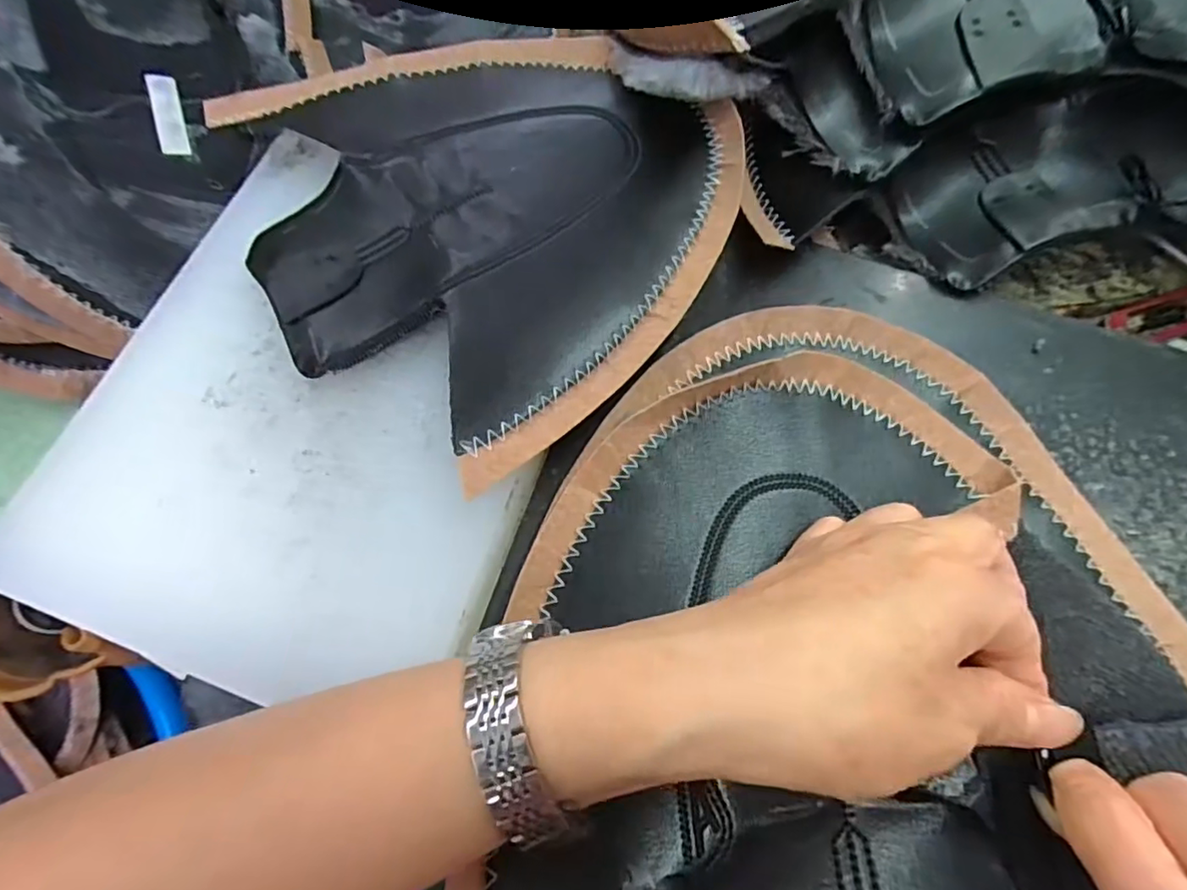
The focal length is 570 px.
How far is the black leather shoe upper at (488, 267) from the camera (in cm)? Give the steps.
Opposite edges: (207, 124), (743, 128)
Physical span ~ 25.9 cm
Span in the image = sqrt((743 - 207)**2 + (128 - 124)**2) = 536 px
Distance from the camera = focal length * physical span / span in the image = 570 * 25.9 / 536 = 27.5 cm
